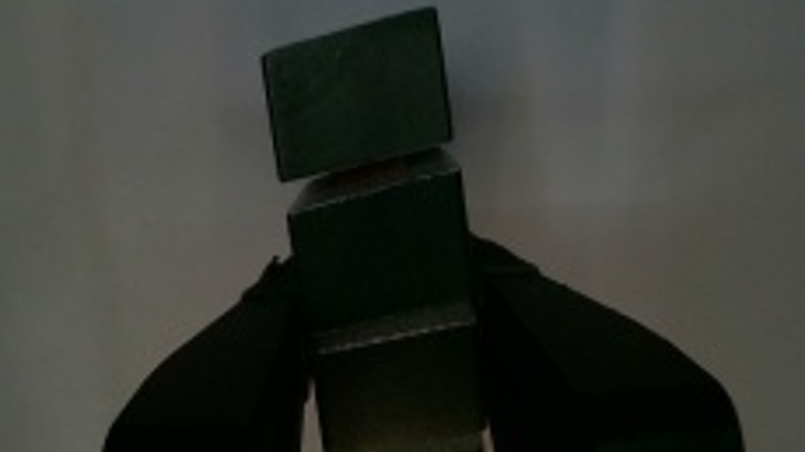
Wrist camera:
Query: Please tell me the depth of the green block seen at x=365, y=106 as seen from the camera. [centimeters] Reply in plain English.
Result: In this image, the depth of the green block seen at x=365, y=106 is roughly 9.5 centimeters.
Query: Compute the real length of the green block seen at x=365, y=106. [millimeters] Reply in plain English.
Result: The estimated length of the green block seen at x=365, y=106 is 30 millimeters.
